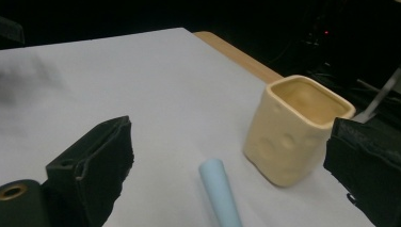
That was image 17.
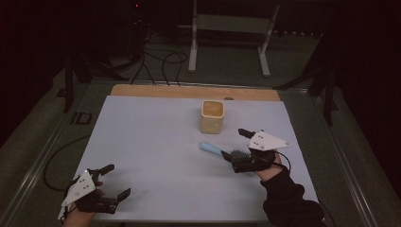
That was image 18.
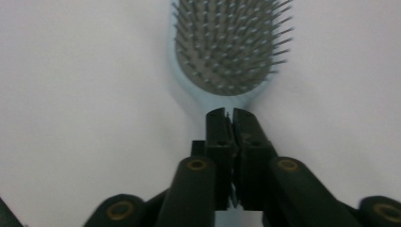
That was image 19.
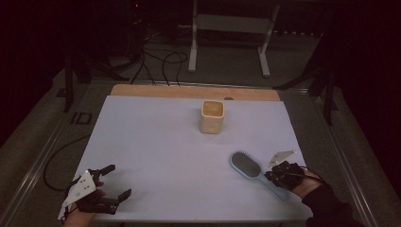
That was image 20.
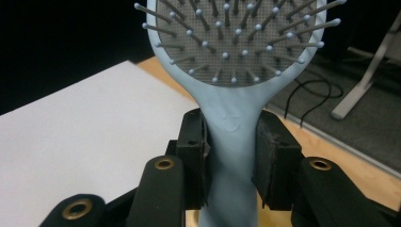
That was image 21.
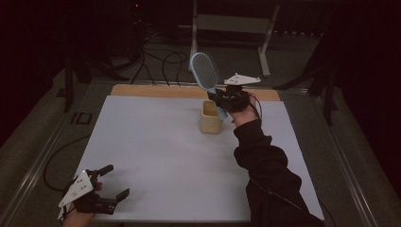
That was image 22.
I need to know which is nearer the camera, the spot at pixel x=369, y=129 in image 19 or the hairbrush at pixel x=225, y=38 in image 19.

the hairbrush at pixel x=225, y=38 in image 19

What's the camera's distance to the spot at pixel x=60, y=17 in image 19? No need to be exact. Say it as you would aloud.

fifteen centimetres

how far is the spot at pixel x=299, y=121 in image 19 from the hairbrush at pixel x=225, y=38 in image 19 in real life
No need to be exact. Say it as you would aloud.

eight centimetres

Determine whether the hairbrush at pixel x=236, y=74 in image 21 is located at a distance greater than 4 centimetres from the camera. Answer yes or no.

yes

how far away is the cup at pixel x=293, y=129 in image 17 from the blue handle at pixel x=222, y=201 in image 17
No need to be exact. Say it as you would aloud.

eleven centimetres

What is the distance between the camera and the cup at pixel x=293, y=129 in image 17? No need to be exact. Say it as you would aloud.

twenty-four centimetres

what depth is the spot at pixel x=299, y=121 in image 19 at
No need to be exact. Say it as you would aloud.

sixteen centimetres

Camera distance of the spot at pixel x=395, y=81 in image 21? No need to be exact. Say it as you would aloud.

one hundred fifty-one centimetres

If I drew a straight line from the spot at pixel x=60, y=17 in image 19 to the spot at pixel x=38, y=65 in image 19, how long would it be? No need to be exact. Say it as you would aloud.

three centimetres

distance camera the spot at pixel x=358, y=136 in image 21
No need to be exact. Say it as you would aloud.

one hundred eighteen centimetres

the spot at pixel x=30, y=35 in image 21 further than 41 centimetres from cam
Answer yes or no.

yes

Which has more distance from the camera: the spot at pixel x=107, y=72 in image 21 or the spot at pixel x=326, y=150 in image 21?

the spot at pixel x=107, y=72 in image 21

